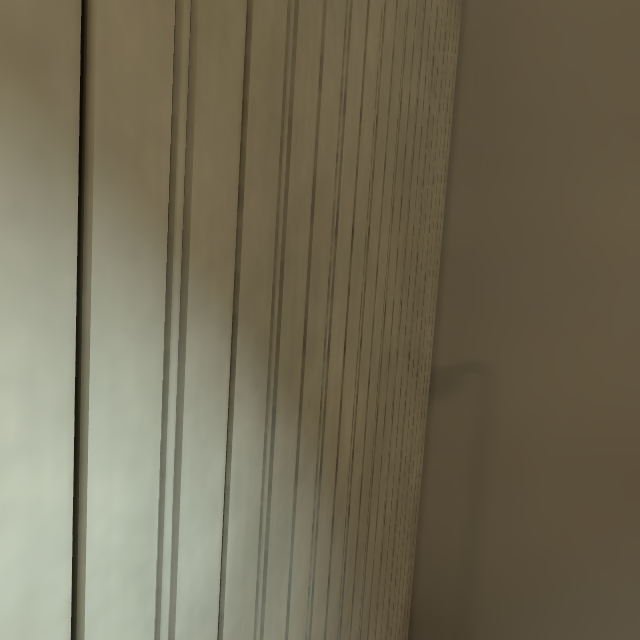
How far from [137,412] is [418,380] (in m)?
1.214

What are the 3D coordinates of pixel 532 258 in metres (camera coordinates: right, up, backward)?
(0.680, 0.197, -1.563)

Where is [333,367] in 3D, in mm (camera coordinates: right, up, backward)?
(19, -66, -677)

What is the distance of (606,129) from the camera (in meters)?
1.469

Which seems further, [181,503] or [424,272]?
[424,272]

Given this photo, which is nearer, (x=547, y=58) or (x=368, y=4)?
(x=368, y=4)

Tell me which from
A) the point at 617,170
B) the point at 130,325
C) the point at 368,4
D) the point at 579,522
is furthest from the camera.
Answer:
the point at 579,522

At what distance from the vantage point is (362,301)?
31.00 inches

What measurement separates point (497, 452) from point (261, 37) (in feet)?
5.072

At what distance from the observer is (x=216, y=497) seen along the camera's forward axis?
412mm

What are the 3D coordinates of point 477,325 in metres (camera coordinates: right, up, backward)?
(0.527, -0.018, -1.636)

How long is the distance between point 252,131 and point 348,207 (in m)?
0.279

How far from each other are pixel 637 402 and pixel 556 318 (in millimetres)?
341

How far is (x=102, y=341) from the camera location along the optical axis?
10.92 inches

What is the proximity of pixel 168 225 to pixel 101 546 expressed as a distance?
8.02 inches

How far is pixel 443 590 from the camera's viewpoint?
1.735 meters

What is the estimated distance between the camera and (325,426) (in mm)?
668

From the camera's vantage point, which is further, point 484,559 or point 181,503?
point 484,559

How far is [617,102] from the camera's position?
145.4cm

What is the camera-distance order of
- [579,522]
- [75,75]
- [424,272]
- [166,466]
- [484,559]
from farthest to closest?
[484,559], [579,522], [424,272], [166,466], [75,75]

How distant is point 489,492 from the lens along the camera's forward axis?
1.657 meters

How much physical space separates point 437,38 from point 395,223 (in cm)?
58.7

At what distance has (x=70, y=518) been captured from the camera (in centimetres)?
26.8
